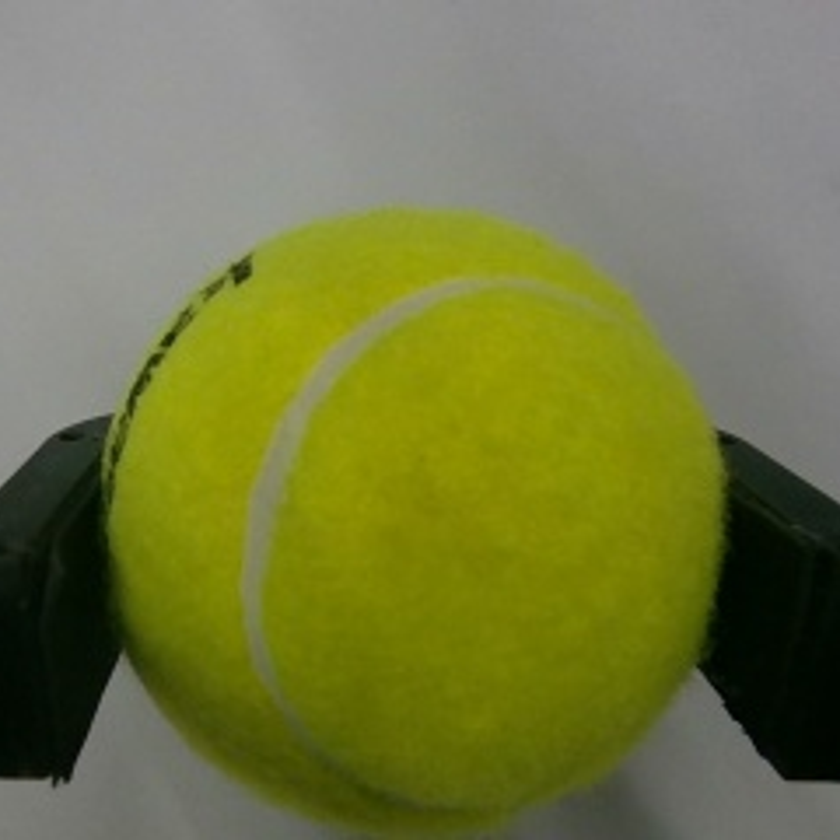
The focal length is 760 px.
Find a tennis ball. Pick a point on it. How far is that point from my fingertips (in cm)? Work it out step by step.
Where the fingertips would meet: at (384, 463), depth ≈ 11.2 cm
Tennis ball: at (414, 463), depth ≈ 6.1 cm
Ahead = object depth - fingertip depth = 6.1 - 11.2 = -5.1 cm
Right of the fingertips ≈ -0.2 cm
Down from the fingertips ≈ -0.3 cm
Total distance = sqrt(ahead^2 + right^2 + down^2) = sqrt((-5.1)^2 + (-0.2)^2 + (-0.3)^2) = 5.1 cm
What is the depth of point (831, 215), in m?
0.127
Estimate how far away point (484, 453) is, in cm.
6.1
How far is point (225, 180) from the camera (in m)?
0.135
